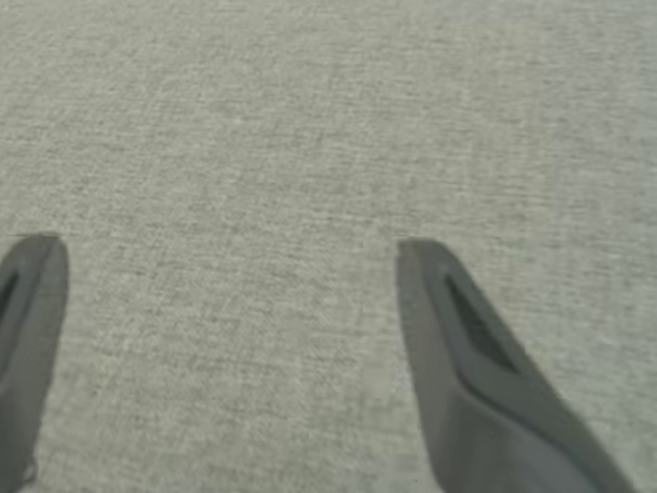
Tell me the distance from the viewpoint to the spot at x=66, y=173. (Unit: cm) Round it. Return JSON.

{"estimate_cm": 19}

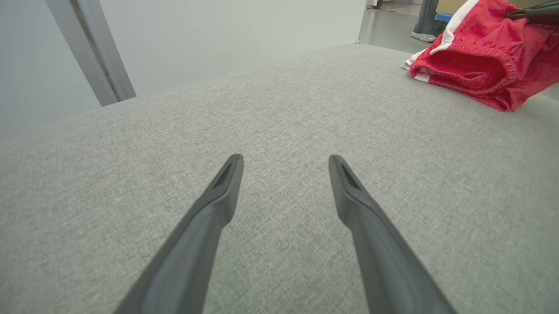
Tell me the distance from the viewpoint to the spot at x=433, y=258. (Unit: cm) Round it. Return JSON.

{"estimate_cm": 11}

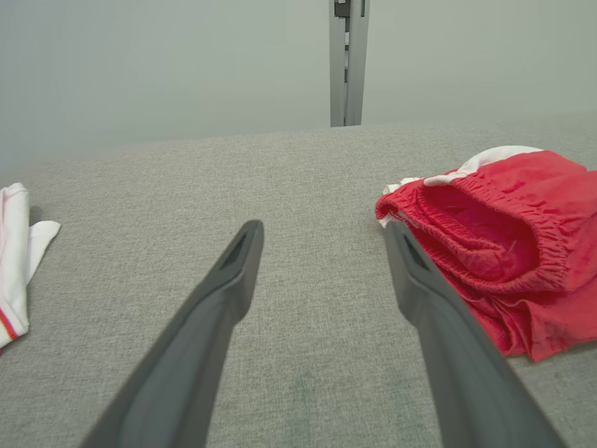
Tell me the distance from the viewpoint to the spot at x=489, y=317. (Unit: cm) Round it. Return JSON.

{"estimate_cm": 17}

